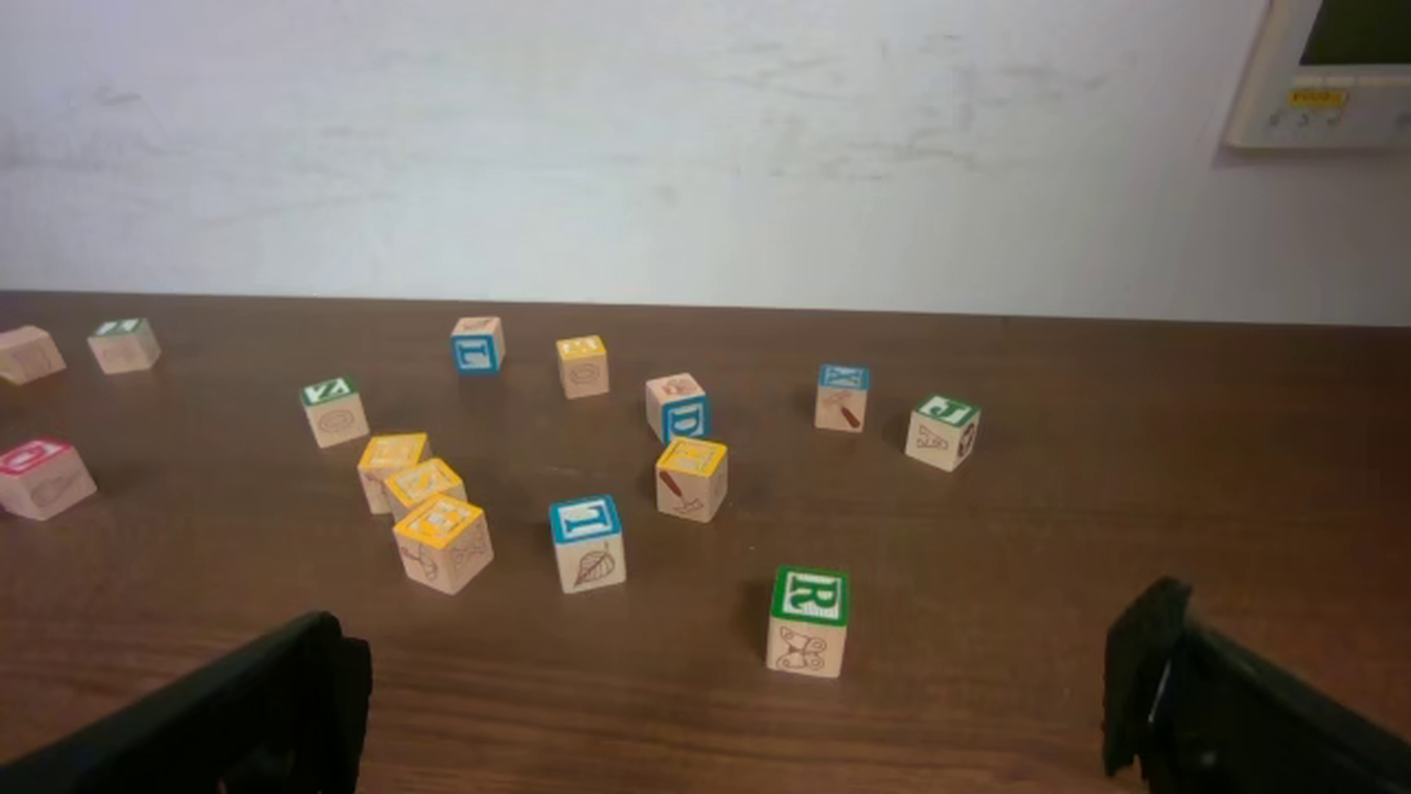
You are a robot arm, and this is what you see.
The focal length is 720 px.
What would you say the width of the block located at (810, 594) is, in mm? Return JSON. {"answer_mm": 29}
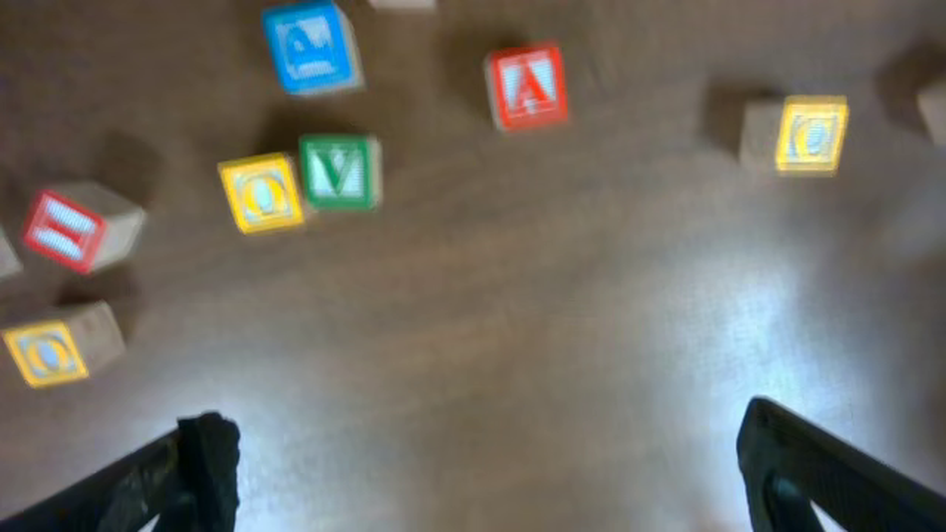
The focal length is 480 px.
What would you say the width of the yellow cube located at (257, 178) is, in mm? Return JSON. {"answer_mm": 31}
